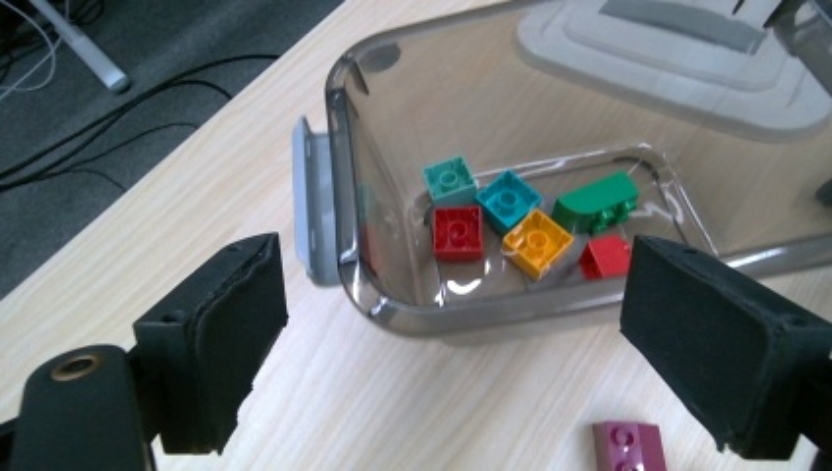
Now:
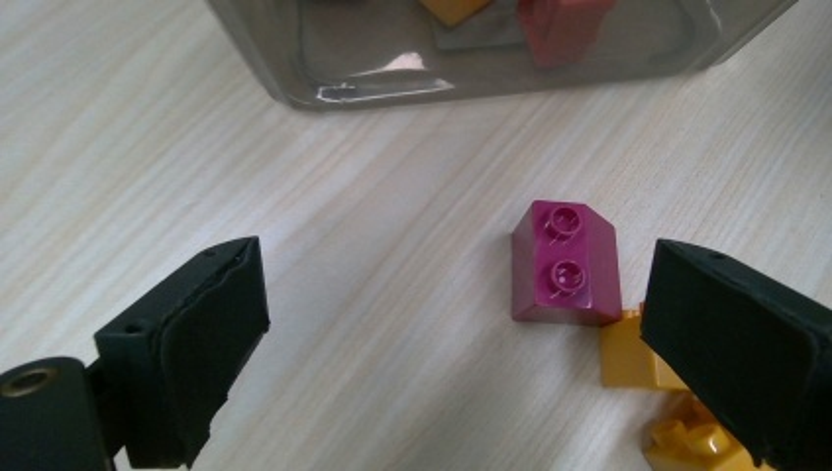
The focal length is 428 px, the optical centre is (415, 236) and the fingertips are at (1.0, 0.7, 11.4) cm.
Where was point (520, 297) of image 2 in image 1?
out of view
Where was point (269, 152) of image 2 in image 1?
[434, 372]
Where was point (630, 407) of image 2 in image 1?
out of view
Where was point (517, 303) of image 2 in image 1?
out of view
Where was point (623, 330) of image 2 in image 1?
out of view
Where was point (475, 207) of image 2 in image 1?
[567, 404]
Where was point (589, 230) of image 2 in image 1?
[641, 438]
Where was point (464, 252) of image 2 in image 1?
[564, 435]
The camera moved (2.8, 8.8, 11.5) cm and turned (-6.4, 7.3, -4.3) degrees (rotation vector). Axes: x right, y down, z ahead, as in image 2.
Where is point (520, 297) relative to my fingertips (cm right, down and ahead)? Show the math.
Match in image 1: out of view, so can't triangulate
Depth ≈ 13.2 cm
Right of the camera = (x - centre x) × depth / focal length = (520 - 415) × 13.2 / 428 = 3.2 cm
Down from the camera = (y - centre y) × depth / focal length = (297 - 236) × 13.2 / 428 = 1.9 cm
From the fingertips = (right, down, depth) - fingertips = (3.2, 1.9, 13.2) - (1.0, 0.7, 11.4) = (2.2, 1.2, 1.8) cm
Would the fingertips close on that exact spot? maybe
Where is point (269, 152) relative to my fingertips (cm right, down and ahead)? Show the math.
Match in image 1: (434, 372)
Lens distortion: small
Corrected for the turn = (434, 372) rotated by (6.4, -7.3, 4.3) degrees = (371, 320)
Shift in y = 320 - 152 = 168 px
Pixels from centre = 320 - 236 = 84 px
Depth = (focal length × move down - pixels from centre × move ahead) / shift = (428 × 8.8 - 84 × 11.5) / 168 = (3766.4 - 966) / 168 = 2800.4 / 168 = 16.7 cm
Right of the camera = (x - centre x) × depth / focal length = (269 - 415) × 16.7 / 428 = -5.7 cm
Down from the camera = (y - centre y) × depth / focal length = (152 - 236) × 16.7 / 428 = -3.3 cm
From the fingertips = (right, down, depth) - fingertips = (-5.7, -3.3, 16.7) - (1.0, 0.7, 11.4) = (-6.7, -4.0, 5.3) cm
Would the fingertips close on that exact spot? no
